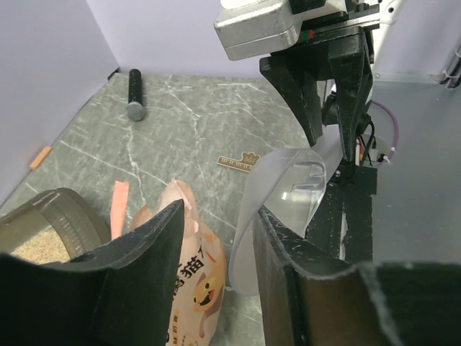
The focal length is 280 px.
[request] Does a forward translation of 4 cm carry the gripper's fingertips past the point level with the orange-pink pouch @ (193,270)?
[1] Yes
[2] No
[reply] [2] No
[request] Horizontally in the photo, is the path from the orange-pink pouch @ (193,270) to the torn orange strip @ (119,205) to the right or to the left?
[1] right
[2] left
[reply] [2] left
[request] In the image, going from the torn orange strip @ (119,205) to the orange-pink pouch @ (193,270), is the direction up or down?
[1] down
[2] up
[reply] [1] down
